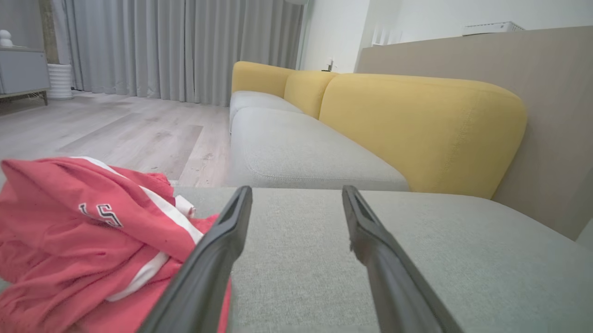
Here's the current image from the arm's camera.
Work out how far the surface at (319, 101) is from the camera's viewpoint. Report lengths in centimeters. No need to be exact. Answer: The depth is 170 centimeters.
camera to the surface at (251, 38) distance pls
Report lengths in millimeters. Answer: Estimated at 3180 millimeters.
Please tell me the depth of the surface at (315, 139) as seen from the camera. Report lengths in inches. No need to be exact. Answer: I'd say 35 inches.
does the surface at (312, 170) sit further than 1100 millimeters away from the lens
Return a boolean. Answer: false
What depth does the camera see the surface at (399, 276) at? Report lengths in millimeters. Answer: Somewhere near 66 millimeters.
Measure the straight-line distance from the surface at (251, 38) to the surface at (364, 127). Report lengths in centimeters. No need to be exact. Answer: Approximately 288 centimeters.
